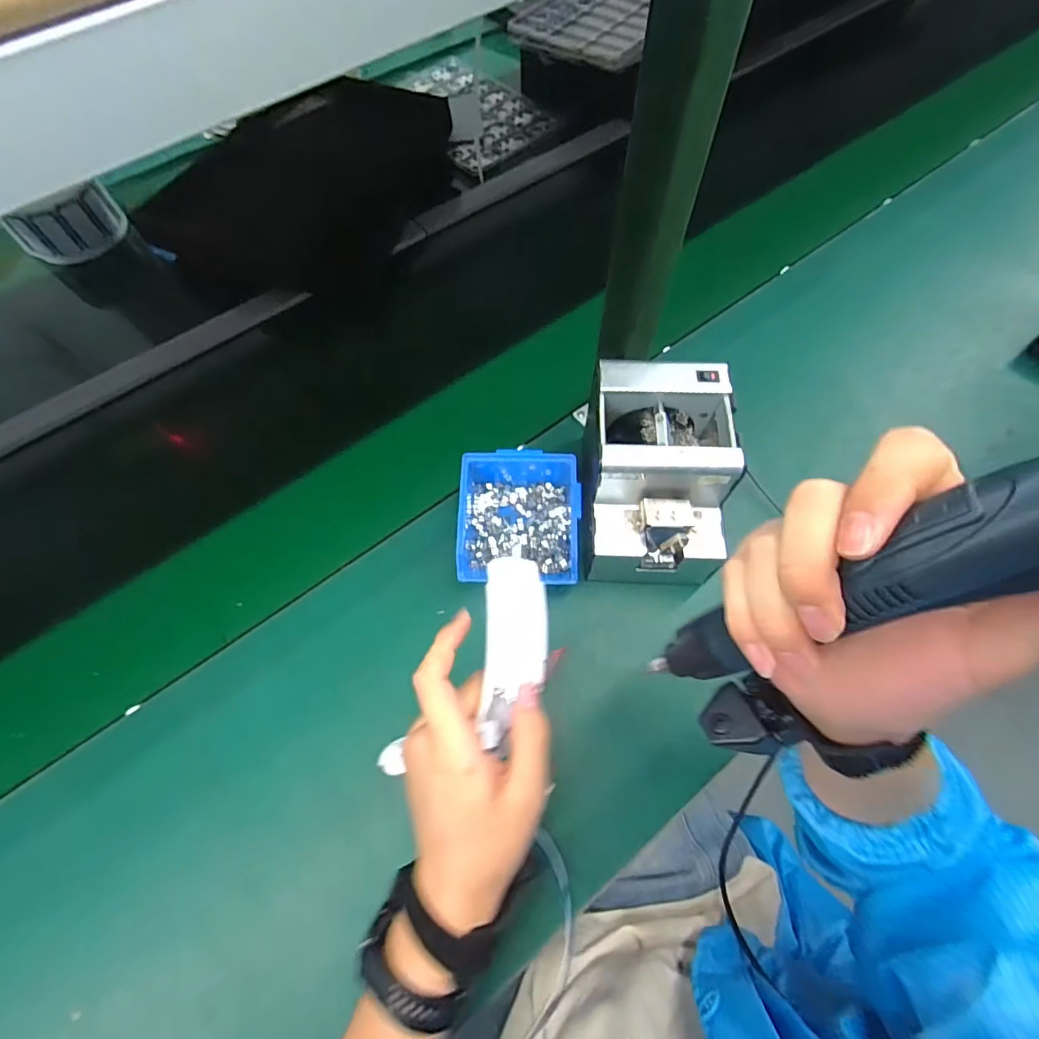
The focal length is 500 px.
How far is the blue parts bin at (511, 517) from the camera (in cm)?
53.3
